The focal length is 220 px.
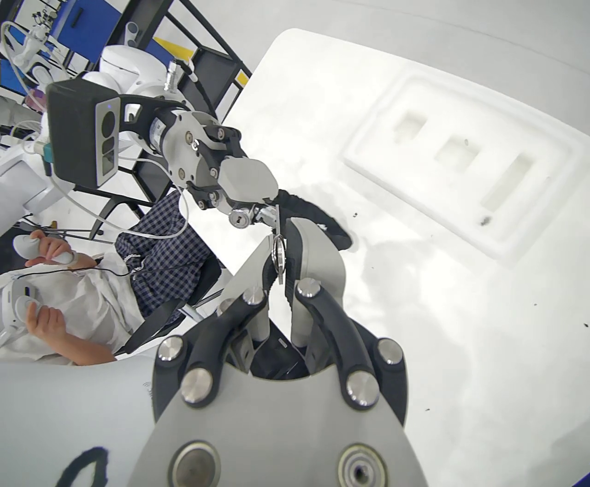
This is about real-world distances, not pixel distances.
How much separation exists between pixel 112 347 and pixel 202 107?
39.15 inches

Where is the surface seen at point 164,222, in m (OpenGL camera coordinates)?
(-0.452, 0.047, -0.799)

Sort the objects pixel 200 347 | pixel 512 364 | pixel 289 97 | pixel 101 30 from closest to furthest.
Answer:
pixel 200 347 < pixel 512 364 < pixel 289 97 < pixel 101 30

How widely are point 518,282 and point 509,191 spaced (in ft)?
0.456

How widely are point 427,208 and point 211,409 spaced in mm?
400

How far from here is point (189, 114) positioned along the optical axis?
0.205 meters

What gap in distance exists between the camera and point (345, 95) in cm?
45.9

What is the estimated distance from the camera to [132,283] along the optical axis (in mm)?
743

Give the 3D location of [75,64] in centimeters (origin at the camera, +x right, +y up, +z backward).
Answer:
(-275.7, 223.3, -257.6)

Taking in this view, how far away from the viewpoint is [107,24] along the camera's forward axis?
51.41 inches

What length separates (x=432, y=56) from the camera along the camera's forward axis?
931mm

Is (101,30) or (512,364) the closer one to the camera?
(512,364)

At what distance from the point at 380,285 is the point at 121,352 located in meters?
0.836

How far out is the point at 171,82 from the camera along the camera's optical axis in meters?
0.228

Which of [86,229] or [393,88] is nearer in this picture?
[393,88]

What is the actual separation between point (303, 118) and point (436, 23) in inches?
42.46

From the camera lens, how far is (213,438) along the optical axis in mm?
49

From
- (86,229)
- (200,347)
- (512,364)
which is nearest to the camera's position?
(200,347)

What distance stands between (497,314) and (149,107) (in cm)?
53.9

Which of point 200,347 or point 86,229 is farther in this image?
point 86,229

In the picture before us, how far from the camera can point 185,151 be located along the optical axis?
21.5 cm

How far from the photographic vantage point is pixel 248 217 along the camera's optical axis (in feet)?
0.617

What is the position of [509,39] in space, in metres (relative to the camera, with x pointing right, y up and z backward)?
(0.946, 0.835, -0.794)
